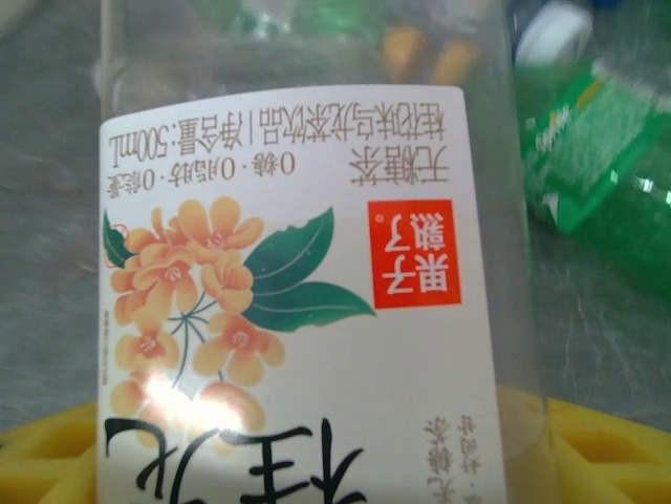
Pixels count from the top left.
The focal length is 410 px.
1. Which is nearer to the camera, would you say: the spot at (650, 271) or the spot at (96, 272)?
the spot at (650, 271)
2. how much deeper in the frame is the spot at (652, 313) than the spot at (371, 219)
11.8 cm
3. what depth is the spot at (567, 374) at
17.0 cm
4. Find the depth of the spot at (643, 205).
13.9 cm
5. From the camera, how far is the spot at (279, 289)?
5.2 cm
6. How far is the spot at (652, 313) to the spot at (643, 205)?
5.9 cm
